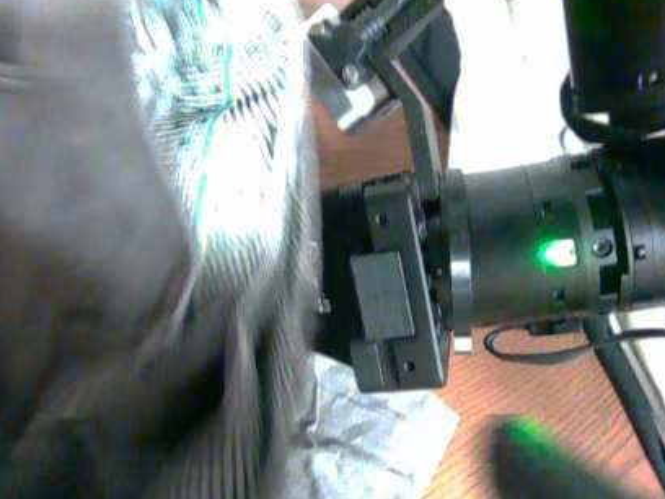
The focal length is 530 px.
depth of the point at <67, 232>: 203 mm
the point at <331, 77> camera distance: 185 mm
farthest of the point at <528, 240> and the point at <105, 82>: The point at <105, 82>
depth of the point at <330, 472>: 200 mm
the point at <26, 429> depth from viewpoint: 175 mm
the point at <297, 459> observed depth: 197 mm
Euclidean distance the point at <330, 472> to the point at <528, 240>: 111 mm
